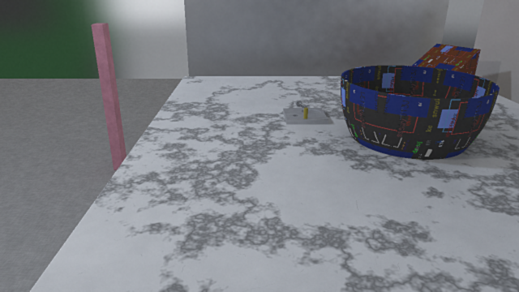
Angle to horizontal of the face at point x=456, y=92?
81 degrees

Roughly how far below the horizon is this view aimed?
23 degrees

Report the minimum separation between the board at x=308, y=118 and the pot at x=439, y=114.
3.6 centimeters

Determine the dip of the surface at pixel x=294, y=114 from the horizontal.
0 degrees

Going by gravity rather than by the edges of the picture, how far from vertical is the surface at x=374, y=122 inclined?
12 degrees

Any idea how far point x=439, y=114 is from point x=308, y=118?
24.4 centimeters

